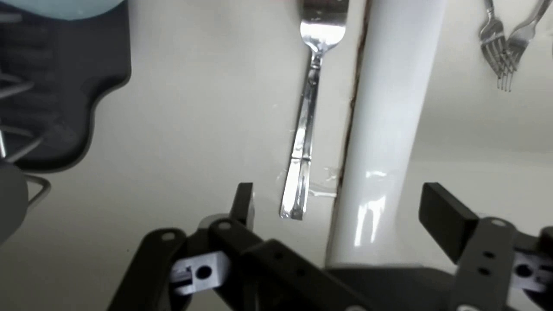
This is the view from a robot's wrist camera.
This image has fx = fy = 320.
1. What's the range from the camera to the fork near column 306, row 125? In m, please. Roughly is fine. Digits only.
0.22
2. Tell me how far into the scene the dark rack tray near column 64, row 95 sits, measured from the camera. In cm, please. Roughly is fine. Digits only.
19
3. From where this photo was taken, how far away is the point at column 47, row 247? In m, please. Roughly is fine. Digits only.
0.27
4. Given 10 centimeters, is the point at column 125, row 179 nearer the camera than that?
no
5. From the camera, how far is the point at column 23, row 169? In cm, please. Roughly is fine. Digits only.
21
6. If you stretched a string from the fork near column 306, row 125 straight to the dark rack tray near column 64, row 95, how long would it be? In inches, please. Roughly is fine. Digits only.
6
